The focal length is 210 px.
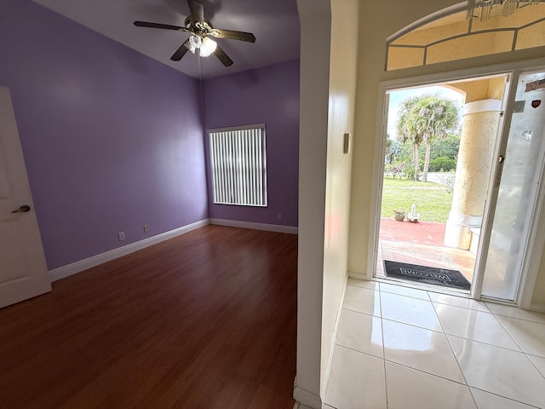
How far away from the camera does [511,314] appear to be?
191cm

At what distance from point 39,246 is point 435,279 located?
14.5 feet

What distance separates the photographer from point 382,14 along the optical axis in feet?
6.61

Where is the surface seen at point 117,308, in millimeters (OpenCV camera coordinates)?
(-1505, 1007, 2084)

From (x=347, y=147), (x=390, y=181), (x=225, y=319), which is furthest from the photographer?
(x=390, y=181)

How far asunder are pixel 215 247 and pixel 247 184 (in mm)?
1547

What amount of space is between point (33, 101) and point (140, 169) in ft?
4.46

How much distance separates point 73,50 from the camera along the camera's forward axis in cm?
259

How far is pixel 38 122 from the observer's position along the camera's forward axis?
2.36 m

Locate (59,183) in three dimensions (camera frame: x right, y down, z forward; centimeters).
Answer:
(-256, -25, 257)

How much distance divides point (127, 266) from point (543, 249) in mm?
4514

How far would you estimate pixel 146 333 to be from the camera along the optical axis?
176 centimetres

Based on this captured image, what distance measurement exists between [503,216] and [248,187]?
12.2 feet

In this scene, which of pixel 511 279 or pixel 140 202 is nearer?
pixel 511 279

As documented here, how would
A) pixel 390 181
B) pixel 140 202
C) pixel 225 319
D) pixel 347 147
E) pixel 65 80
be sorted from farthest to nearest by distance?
pixel 390 181, pixel 140 202, pixel 65 80, pixel 225 319, pixel 347 147

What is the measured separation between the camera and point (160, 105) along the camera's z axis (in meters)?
3.72

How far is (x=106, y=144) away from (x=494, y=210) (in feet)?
15.0

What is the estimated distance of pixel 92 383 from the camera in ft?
4.47

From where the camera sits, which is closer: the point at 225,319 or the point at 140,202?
the point at 225,319

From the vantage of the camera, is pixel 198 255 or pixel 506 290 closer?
pixel 506 290

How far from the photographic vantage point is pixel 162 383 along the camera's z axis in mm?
1343

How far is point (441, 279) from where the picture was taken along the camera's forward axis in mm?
2518

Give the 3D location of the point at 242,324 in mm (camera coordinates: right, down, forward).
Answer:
(-260, 1029, 1841)
